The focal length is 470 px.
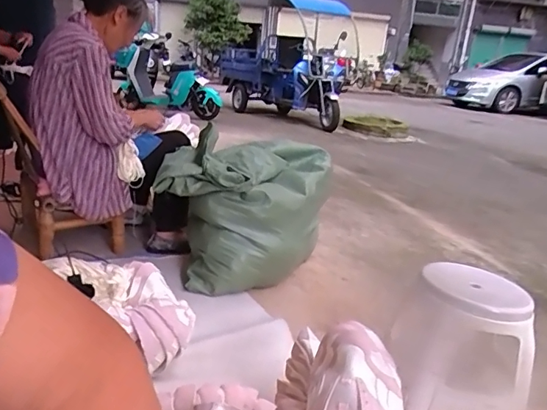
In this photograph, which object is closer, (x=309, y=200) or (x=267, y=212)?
(x=267, y=212)

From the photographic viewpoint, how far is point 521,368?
41.88 inches

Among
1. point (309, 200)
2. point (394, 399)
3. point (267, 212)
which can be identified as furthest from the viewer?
point (309, 200)

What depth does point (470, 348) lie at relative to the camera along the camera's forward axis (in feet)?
3.620

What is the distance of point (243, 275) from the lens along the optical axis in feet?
4.768

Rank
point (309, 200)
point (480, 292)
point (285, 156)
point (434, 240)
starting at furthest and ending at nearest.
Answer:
point (434, 240) → point (285, 156) → point (309, 200) → point (480, 292)

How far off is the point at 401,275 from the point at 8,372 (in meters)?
1.693

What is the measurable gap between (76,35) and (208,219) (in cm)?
67.1

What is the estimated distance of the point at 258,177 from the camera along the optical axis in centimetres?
157.1

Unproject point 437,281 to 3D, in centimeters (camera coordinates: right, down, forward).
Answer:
(38.0, 18.0, 112.3)

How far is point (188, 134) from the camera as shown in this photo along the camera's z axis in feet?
5.811

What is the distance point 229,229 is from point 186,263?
1.025ft

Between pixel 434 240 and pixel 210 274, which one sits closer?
pixel 210 274

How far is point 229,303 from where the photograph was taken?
4.890 feet

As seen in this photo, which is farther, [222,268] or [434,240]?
[434,240]

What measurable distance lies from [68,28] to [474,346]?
4.551ft

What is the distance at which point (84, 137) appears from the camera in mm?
1421

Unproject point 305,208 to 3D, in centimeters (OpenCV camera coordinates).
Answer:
(10.5, 1.1, 155.9)

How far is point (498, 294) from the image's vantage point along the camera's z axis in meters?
1.107

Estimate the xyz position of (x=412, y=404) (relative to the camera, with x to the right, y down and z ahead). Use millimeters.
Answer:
(316, 456, 1092)

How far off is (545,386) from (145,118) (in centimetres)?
148.1

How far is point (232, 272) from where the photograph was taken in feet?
4.787

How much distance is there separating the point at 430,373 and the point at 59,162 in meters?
1.205
